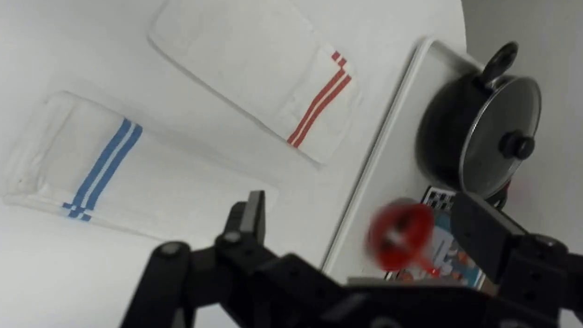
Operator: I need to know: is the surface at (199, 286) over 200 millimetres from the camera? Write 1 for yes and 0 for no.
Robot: 0
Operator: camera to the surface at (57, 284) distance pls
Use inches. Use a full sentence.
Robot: The distance from the camera to the surface at (57, 284) is 17.6 inches.
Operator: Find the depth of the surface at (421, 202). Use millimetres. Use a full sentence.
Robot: The camera sees the surface at (421, 202) at a depth of 717 millimetres.
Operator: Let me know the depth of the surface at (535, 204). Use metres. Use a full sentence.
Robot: From the lens, the surface at (535, 204) is about 0.774 metres away.
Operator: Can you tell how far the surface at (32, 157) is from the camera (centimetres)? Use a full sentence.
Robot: Looking through the camera, the surface at (32, 157) is about 37.6 centimetres away.
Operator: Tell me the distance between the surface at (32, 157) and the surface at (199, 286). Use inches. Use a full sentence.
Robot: Between the surface at (32, 157) and the surface at (199, 286), the distance is 14.6 inches.
